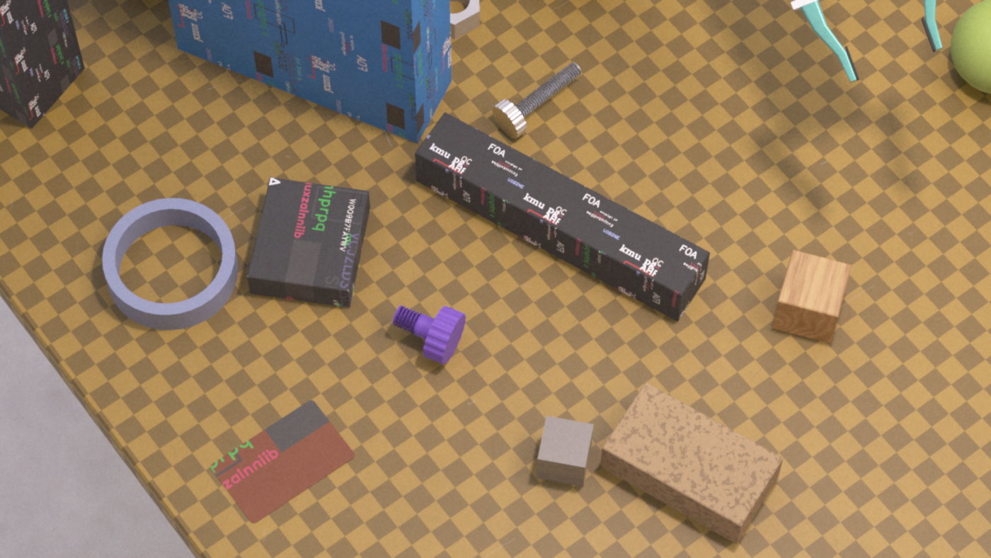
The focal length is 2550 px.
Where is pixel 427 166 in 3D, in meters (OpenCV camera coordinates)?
(-0.049, -0.081, 1.826)

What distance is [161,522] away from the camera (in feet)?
7.863

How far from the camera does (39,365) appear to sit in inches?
97.34

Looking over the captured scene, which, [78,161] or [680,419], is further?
[78,161]

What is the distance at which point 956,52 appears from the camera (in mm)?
1864

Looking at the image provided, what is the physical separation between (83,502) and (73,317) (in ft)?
2.086

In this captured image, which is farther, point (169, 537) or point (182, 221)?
point (169, 537)

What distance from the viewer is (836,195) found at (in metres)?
1.853

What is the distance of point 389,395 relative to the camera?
177.7 centimetres

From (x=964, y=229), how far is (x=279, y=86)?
1.683ft

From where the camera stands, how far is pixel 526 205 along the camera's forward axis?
180.0 cm

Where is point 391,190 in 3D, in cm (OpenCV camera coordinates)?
(-7.5, -6.4, 185.3)

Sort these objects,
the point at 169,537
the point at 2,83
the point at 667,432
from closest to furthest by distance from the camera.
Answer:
the point at 667,432, the point at 2,83, the point at 169,537

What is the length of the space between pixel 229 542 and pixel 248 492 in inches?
1.49

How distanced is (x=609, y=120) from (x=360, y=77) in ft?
0.628

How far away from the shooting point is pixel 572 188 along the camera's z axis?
1807mm

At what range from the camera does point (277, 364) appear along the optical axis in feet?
5.865

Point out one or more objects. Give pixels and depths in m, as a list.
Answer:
- box (561,216): 1.796 m
- block (565,451): 1.722 m
